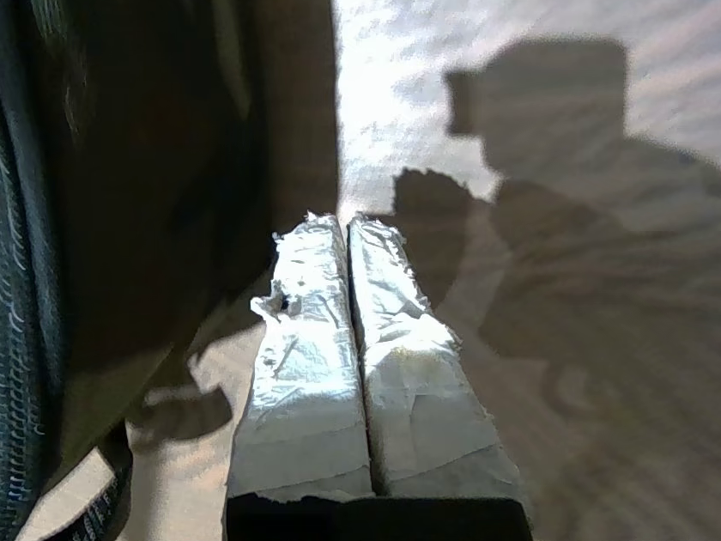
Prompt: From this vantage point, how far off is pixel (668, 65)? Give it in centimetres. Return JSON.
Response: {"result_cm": 22.3}

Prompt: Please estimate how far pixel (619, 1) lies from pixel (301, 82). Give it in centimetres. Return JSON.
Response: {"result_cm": 12.4}

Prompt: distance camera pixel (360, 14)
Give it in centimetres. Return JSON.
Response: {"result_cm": 22.5}

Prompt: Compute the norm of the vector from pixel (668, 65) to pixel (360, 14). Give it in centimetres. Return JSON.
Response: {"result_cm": 11.9}

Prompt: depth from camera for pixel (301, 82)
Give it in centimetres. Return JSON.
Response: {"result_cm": 23.4}

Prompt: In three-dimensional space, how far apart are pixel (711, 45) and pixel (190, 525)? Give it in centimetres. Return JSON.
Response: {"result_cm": 32.4}

